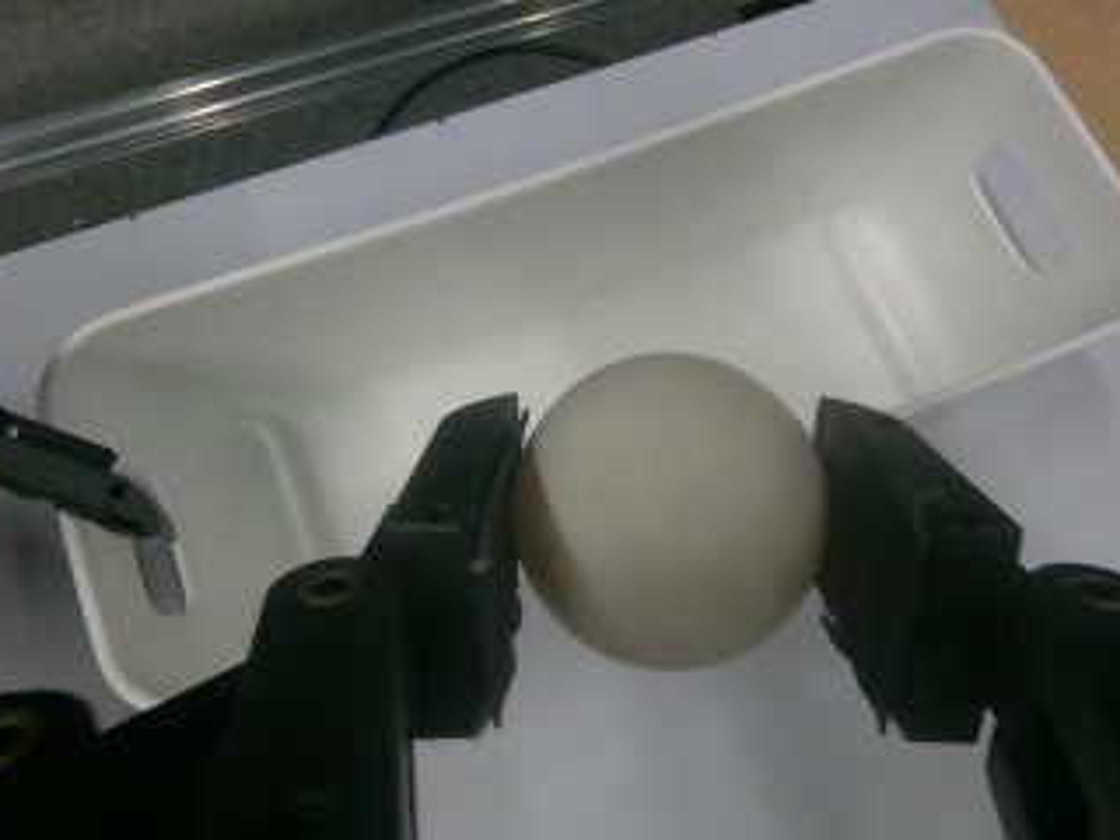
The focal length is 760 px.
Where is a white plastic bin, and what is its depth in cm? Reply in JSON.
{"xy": [796, 239], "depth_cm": 29.7}
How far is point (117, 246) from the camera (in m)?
0.299
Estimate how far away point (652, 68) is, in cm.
32.3
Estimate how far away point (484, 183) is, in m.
0.307
